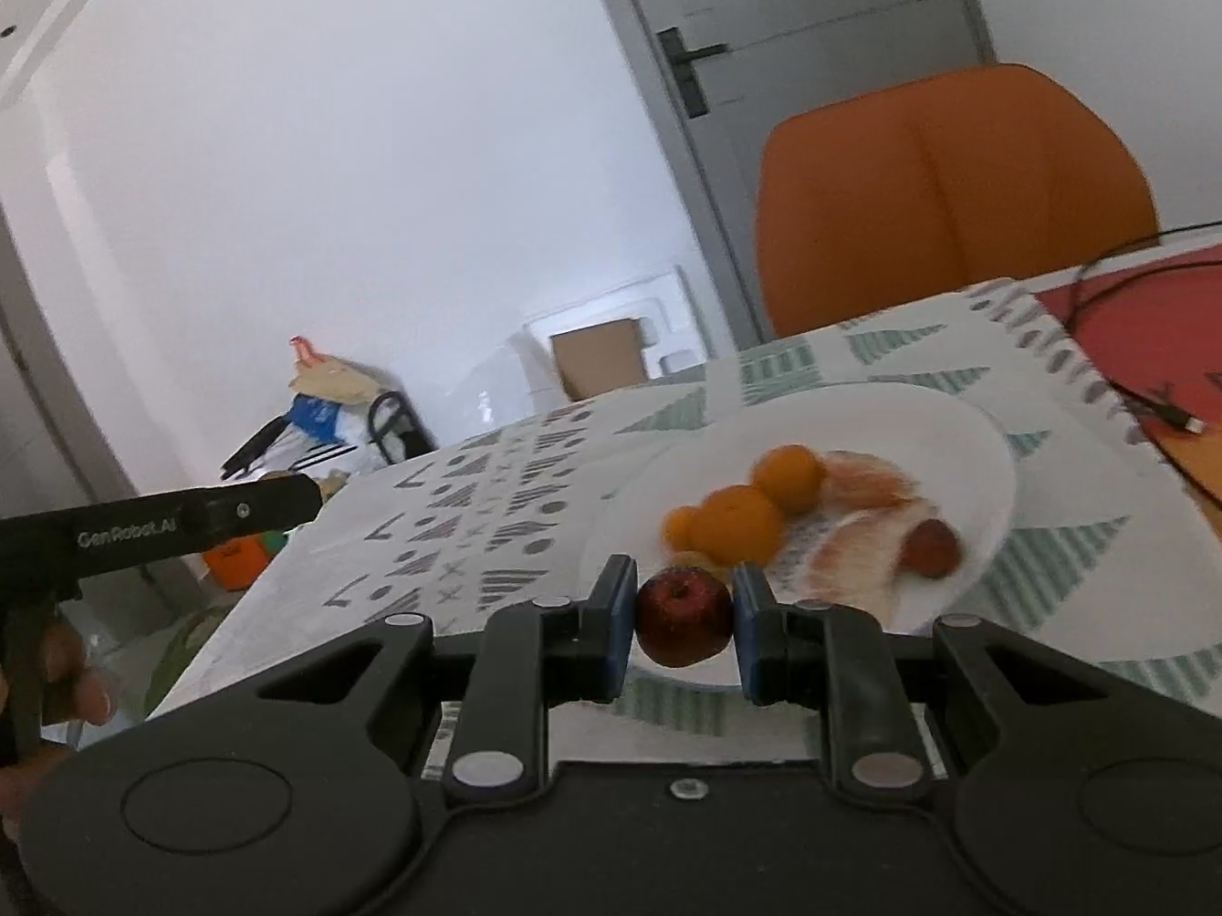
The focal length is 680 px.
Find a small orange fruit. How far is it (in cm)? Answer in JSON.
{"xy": [788, 472], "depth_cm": 33.5}
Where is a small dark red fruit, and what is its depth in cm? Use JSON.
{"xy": [931, 550], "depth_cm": 26.8}
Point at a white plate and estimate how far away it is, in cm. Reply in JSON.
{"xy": [941, 439], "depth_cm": 31.8}
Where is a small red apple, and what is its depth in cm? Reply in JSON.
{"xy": [682, 608], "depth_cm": 11.7}
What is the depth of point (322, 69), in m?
1.574
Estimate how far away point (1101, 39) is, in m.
0.934
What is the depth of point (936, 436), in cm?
32.2
